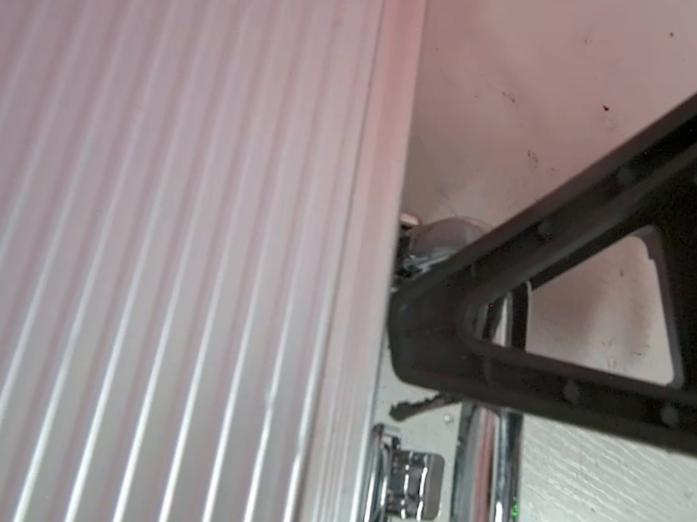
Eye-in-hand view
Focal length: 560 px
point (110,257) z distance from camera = 8.4 centimetres
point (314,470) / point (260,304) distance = 2.3 centimetres
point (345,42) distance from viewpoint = 9.9 centimetres
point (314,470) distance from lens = 8.0 centimetres
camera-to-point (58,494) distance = 7.5 centimetres
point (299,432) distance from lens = 8.1 centimetres
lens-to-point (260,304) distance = 8.5 centimetres
